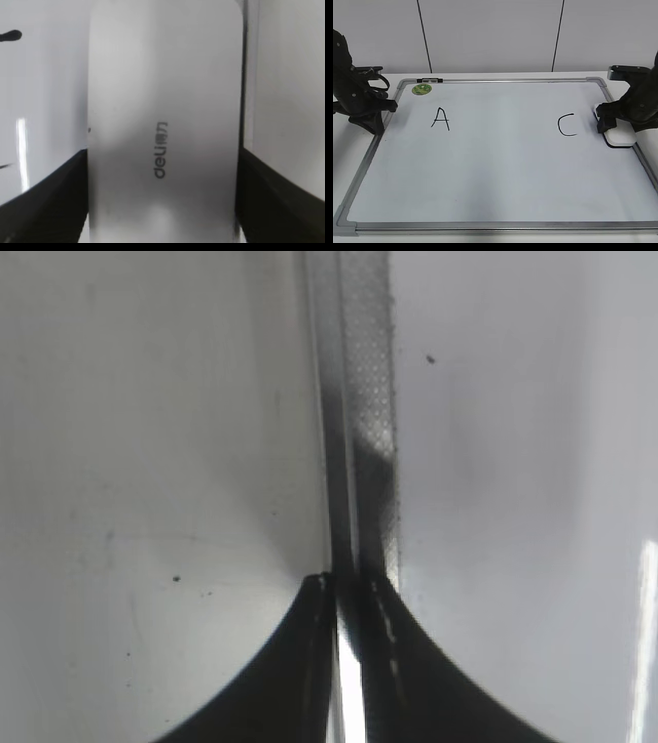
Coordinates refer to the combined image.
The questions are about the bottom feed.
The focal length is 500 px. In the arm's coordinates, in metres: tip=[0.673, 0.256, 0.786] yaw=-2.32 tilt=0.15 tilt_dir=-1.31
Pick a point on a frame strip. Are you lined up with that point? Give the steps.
Frame strip: pixel (365, 405)
Spot straight below the gripper: (339, 624)
Offset right in the picture ≈ 0.004 m
Offset up in the picture ≈ 0.053 m
Picture right, in the arm's axes = (cos(yaw), sin(yaw)) = (cos(-2.32), sin(-2.32)) = (-0.681, -0.732)
Picture up, in the arm's axes = (-sin(yaw), cos(yaw)) = (0.732, -0.681)
Move = offset right * picture right + offset up * picture up = 0.004 * (-0.681, -0.732) + 0.053 * (0.732, -0.681) = (0.036, -0.039) m
New position = tip + move = (0.673, 0.256) + (0.036, -0.039) = (0.709, 0.217) m
Length of the move = sqrt(0.036^2 + (-0.039)^2) = 0.053 m
Lined up (within 0.02 m)? 0.053 >= 0.02, so no
